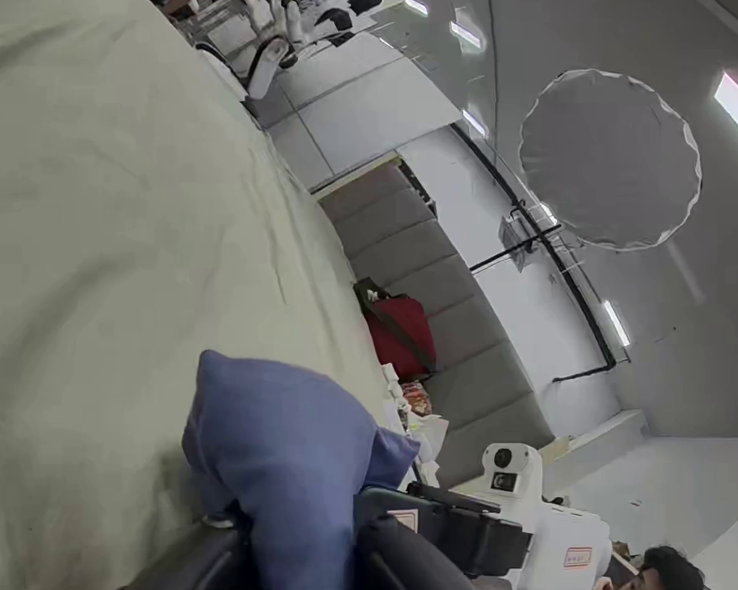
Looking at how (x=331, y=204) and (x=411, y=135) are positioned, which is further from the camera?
(x=411, y=135)

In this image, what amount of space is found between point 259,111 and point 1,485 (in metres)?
3.982

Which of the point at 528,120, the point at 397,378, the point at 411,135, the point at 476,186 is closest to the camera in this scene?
the point at 397,378

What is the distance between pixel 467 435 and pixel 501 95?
8891mm

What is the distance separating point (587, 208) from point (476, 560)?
156.6cm

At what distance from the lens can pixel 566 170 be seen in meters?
1.391

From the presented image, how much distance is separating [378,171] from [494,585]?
136.0 centimetres

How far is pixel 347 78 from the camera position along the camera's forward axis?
3.188m

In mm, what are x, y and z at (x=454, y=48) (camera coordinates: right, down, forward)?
(2241, -5834, 7159)

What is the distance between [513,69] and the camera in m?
6.455

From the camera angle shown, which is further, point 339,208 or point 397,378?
point 339,208

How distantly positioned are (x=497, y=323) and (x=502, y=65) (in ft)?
26.609

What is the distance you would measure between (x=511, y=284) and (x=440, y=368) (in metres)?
6.381

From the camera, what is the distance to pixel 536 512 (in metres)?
0.201

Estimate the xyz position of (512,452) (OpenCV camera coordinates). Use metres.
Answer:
(0.110, 0.111, 0.234)

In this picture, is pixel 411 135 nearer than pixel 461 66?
Yes

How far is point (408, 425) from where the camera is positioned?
2.547ft

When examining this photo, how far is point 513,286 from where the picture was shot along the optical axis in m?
6.786

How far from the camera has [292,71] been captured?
3473mm

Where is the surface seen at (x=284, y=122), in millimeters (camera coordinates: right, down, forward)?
(-751, -1705, 3192)

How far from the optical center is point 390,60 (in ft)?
10.285

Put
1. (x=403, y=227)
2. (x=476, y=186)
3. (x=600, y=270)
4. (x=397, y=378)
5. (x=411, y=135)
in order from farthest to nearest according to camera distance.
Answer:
1. (x=476, y=186)
2. (x=600, y=270)
3. (x=411, y=135)
4. (x=403, y=227)
5. (x=397, y=378)

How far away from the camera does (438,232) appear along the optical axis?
1190 millimetres
